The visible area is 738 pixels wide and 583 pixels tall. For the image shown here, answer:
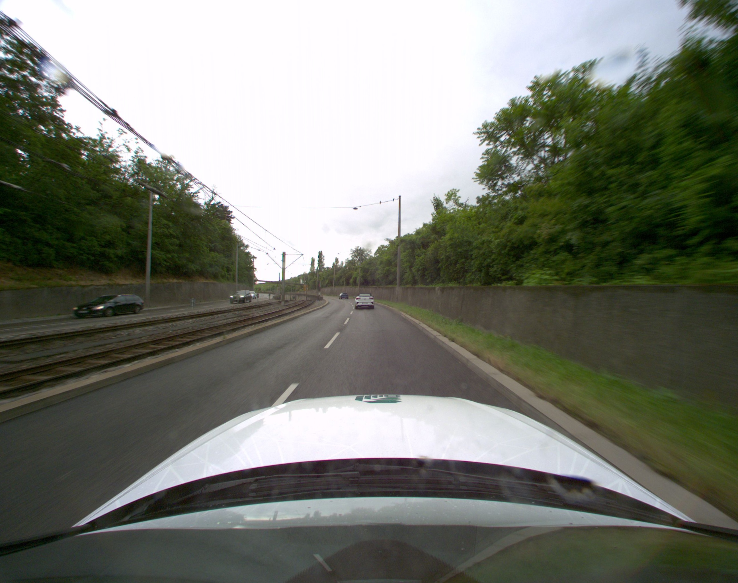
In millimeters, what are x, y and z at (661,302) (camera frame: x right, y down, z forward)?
(3512, 147, 3370)

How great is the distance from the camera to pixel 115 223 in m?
24.6

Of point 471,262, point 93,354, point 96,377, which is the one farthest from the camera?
point 471,262

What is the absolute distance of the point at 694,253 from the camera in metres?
4.49

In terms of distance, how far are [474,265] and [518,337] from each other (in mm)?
6399

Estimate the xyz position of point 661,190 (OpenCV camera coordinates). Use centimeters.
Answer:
(447, -153, 430)

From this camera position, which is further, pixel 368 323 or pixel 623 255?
pixel 368 323

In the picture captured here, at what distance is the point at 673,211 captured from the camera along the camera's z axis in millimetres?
3821

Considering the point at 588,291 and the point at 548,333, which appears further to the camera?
the point at 548,333

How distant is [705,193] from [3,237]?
31094mm

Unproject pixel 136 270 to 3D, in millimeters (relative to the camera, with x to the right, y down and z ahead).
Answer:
(-25094, -2004, 29167)

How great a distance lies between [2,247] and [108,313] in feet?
22.5

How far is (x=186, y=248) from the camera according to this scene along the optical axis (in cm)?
3604

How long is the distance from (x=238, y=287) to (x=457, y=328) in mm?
60546

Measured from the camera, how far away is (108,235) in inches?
964

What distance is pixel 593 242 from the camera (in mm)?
6482

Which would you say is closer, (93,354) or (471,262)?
(93,354)

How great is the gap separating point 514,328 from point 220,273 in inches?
2175

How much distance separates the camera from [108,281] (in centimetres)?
2399

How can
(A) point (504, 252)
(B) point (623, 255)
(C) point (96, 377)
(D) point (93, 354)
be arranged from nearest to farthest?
(C) point (96, 377) → (B) point (623, 255) → (D) point (93, 354) → (A) point (504, 252)

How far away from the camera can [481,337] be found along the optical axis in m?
6.66

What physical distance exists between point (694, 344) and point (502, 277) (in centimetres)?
761

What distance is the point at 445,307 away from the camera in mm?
13019
